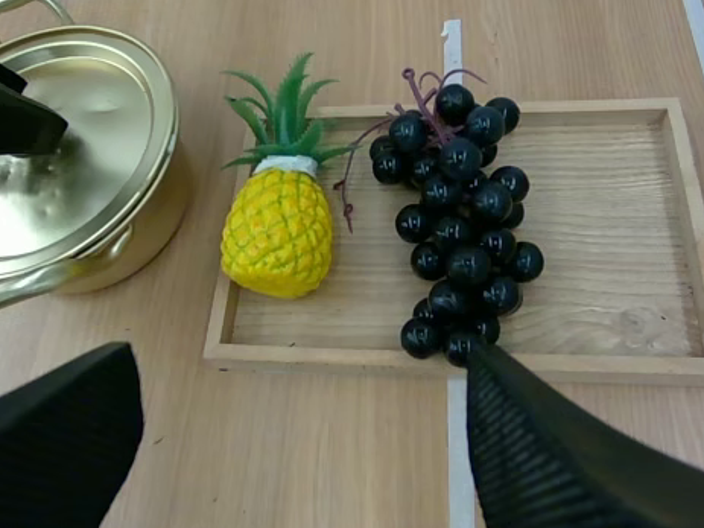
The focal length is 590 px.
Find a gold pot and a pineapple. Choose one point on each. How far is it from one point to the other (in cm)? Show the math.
Gold pot: at (72, 219), depth: about 30.2 cm
Pineapple: at (275, 248), depth: about 28.7 cm
Difference in the image plane: about 10.9 cm
Depth difference = 30.2 - 28.7 = 1.5 cm
Total distance = sqrt(difference in the image plane^2 + depth difference^2) = sqrt(10.9^2 + 1.5^2) = 11.0 cm
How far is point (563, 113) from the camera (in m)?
0.348
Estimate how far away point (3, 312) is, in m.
0.364
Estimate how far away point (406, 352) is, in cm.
29.8
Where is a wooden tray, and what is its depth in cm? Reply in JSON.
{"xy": [624, 309], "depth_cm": 30.5}
